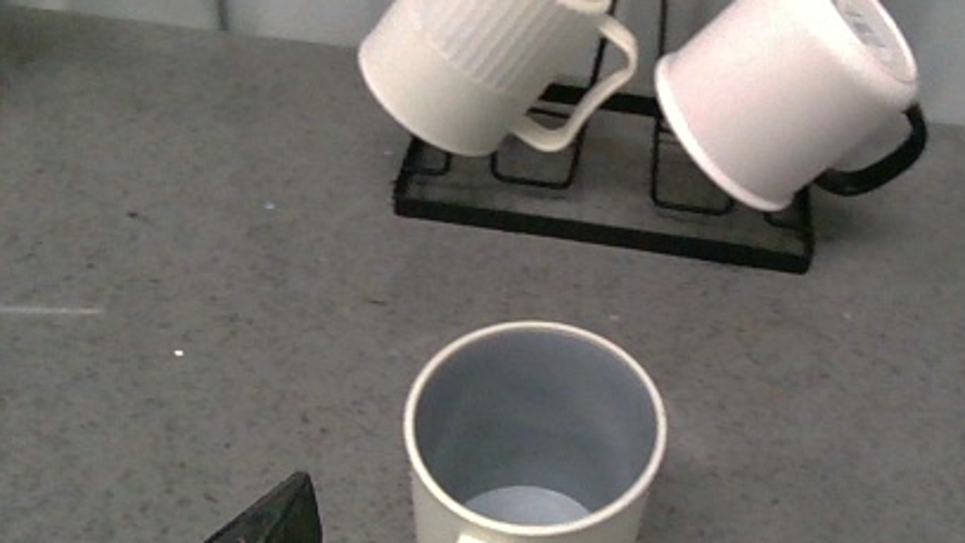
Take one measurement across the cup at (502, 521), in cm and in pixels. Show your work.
True size ≈ 7.0 cm
Endpoints: (416, 530), (640, 508)
Size in the image = √((640 − 416)² + (530 − 508)²) = 225 px
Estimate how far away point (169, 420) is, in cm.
38.7
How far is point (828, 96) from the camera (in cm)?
40.1
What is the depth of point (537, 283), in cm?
47.4
